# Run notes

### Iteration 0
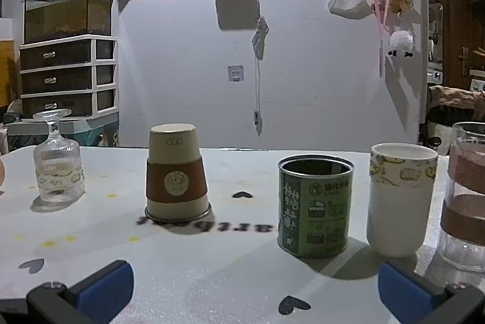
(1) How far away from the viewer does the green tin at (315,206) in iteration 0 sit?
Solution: It's 33.5 centimeters away.

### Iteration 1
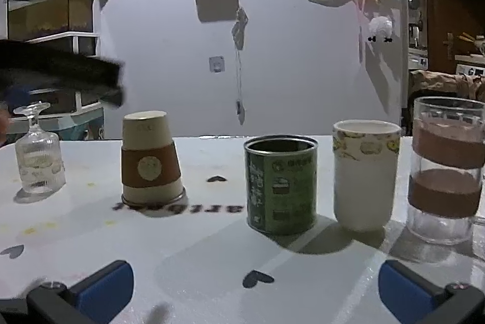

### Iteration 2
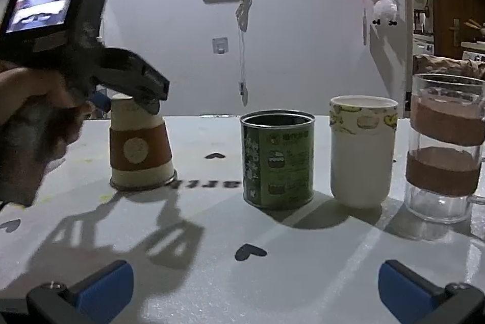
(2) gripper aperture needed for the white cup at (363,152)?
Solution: 5.8 centimeters, roughly.
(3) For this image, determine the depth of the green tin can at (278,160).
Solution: It's 34.4 centimeters away.
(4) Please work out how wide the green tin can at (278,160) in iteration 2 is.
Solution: It's about 6.8 centimeters across.
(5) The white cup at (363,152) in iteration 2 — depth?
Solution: 32.6 centimeters, roughly.
